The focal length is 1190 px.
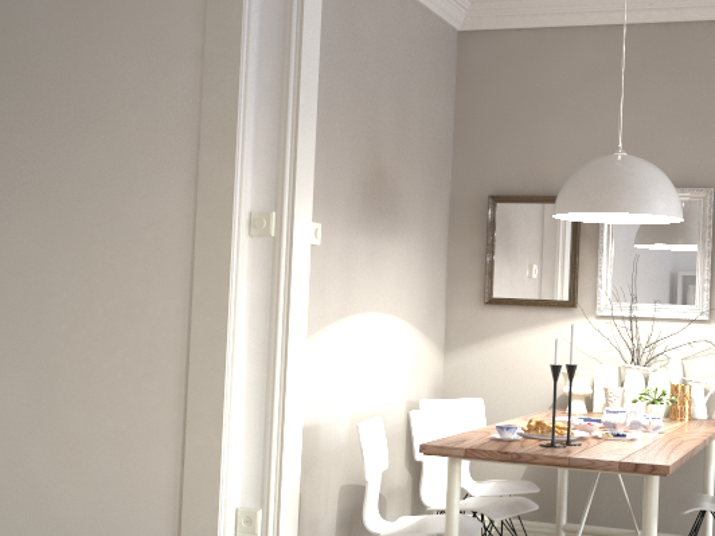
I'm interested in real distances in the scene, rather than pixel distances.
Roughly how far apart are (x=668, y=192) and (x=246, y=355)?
1.80 meters

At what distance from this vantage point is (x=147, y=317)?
4.22 m

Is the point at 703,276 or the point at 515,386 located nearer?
the point at 703,276

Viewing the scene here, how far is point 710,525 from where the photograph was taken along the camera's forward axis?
214 inches

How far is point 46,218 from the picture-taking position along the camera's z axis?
4408mm

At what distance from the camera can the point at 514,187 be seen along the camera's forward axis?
6.05 metres

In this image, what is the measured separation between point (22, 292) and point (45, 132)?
23.3 inches

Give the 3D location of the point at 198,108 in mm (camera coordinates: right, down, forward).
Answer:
(-552, -556, 4181)

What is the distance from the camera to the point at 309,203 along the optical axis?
428cm

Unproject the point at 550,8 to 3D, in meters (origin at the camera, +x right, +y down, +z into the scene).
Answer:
(0.97, -1.30, 5.96)

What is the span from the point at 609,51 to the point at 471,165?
90 cm

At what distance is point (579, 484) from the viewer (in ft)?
19.2

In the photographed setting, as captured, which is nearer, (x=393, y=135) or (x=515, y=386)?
(x=393, y=135)

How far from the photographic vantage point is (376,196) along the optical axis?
5.26m

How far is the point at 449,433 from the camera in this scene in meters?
5.21

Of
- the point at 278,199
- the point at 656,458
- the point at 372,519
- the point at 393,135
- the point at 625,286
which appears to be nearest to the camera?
the point at 656,458

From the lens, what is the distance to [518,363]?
600cm

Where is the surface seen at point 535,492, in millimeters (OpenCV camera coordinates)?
(829, 1044, 5505)

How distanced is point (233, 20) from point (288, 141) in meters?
0.45

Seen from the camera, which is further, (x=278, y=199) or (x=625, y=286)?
(x=625, y=286)

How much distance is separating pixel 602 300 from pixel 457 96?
51.8 inches

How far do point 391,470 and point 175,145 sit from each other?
81.0 inches

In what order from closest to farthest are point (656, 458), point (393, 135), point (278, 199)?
point (656, 458) < point (278, 199) < point (393, 135)
